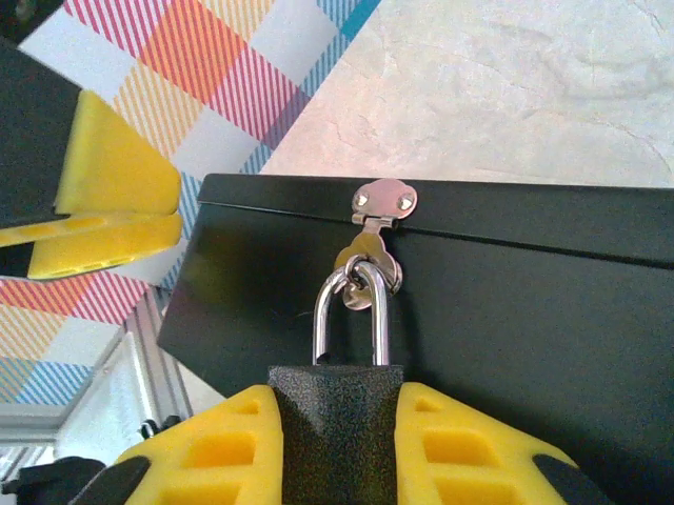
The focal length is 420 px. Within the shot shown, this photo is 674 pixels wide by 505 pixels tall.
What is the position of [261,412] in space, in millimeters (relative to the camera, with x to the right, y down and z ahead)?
(-13, 30, 78)

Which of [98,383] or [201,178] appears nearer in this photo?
[201,178]

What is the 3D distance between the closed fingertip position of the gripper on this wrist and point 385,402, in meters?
0.016

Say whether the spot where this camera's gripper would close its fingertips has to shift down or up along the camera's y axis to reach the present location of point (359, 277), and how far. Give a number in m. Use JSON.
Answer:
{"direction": "up", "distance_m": 0.029}

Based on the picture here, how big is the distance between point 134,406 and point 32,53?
1.341 ft

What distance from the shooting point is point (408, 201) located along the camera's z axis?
0.368 feet

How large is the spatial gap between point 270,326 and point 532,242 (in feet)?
0.327

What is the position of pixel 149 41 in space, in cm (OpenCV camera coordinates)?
(-19.2, -22.4, 43.1)

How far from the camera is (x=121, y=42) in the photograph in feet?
1.380

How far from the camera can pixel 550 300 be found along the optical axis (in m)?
0.082

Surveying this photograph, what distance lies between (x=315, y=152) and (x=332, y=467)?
40.4 centimetres

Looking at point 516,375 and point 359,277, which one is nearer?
point 516,375

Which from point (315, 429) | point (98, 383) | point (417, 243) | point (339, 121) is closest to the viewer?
point (315, 429)

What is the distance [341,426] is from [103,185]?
8.9 cm

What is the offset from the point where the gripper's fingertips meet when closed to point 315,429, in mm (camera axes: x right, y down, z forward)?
(-5, -2, -15)

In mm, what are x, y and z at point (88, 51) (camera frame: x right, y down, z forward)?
(-244, -204, 411)

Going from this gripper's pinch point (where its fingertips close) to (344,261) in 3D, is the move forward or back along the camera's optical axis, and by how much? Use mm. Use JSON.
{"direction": "forward", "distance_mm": 26}

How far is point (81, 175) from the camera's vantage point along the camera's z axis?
0.106 metres

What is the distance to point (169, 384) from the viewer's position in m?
0.490

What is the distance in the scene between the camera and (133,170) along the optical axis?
12.0 cm

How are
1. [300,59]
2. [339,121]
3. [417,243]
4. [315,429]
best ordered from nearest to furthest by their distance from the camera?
1. [315,429]
2. [417,243]
3. [339,121]
4. [300,59]

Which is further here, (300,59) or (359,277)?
(300,59)

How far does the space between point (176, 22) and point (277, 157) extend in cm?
17.4

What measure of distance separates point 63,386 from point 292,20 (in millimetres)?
618

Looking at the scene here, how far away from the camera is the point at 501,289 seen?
90 millimetres

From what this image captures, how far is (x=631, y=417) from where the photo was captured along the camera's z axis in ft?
0.222

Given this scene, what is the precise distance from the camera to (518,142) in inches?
11.73
